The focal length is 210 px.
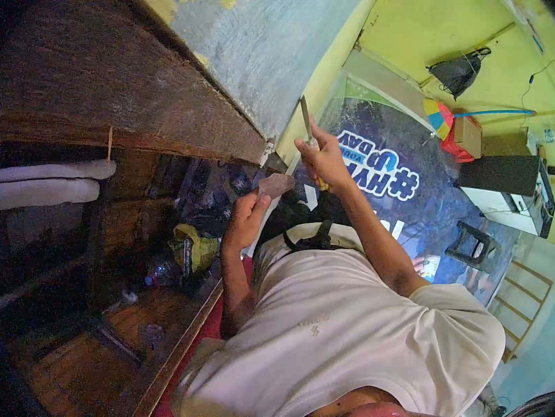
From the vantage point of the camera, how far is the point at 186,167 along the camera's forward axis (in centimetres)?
144.6

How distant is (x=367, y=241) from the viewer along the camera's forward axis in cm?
39.5

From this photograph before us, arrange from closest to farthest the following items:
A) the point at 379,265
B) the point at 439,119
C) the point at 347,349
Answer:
the point at 347,349 → the point at 379,265 → the point at 439,119

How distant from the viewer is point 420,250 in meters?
1.594

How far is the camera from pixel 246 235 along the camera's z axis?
374 millimetres

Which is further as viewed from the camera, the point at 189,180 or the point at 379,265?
the point at 189,180

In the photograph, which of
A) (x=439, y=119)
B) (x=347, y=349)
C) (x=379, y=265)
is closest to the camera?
(x=347, y=349)

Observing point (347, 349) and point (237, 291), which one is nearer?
point (347, 349)

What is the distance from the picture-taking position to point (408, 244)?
5.349 feet

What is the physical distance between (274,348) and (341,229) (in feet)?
1.217

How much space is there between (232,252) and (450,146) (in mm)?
1971

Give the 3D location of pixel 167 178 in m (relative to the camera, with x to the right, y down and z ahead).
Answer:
(-0.792, -0.210, 1.371)

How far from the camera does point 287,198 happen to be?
1.479 m

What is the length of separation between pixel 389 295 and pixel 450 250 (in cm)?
206.9

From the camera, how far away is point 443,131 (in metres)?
1.355

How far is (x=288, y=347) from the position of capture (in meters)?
0.197

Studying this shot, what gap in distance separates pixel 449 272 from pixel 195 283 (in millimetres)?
2350

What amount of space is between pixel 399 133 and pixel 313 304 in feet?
5.449

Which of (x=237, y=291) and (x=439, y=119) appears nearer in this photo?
(x=237, y=291)

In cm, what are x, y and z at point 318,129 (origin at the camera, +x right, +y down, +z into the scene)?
(7.8, -15.2, 38.7)

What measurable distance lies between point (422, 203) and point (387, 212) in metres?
0.354

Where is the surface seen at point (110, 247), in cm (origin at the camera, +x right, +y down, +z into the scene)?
(-127.4, 29.5, 123.4)

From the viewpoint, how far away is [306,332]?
21.1 cm
